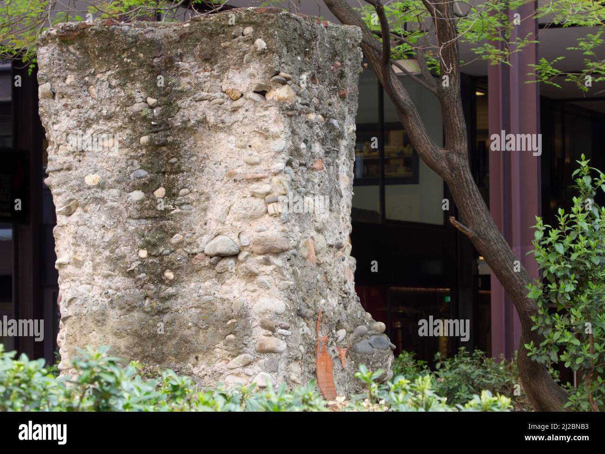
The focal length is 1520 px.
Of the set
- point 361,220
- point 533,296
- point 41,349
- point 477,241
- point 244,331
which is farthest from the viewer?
point 361,220

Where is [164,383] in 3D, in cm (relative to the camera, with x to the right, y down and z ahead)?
(-66, 75, 725)

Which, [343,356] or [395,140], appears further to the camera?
[395,140]

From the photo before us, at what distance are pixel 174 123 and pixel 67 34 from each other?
0.93 metres

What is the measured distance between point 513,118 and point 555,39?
5680 mm

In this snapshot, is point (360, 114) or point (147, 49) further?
point (360, 114)

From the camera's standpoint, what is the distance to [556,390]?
15.0m

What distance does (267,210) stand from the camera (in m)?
9.03

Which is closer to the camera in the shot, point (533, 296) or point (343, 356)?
point (343, 356)

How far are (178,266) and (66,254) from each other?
0.85 meters

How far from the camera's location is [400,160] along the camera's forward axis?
96.1 ft

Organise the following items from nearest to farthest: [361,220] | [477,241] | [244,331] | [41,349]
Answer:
[244,331] → [477,241] → [41,349] → [361,220]

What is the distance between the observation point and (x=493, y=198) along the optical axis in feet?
68.6

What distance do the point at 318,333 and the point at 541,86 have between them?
79.3 feet

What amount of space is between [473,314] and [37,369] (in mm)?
26831

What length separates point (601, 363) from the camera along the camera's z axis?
39.9 ft

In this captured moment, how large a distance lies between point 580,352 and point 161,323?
4.30 meters

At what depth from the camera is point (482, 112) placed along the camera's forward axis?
108ft

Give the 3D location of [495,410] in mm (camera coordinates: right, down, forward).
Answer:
(774, 734, 6074)

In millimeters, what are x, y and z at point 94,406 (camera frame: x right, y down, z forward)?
(-775, 671, 5669)

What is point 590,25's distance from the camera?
17888 millimetres

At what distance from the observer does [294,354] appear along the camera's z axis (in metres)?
8.96

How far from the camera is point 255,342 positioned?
8867mm
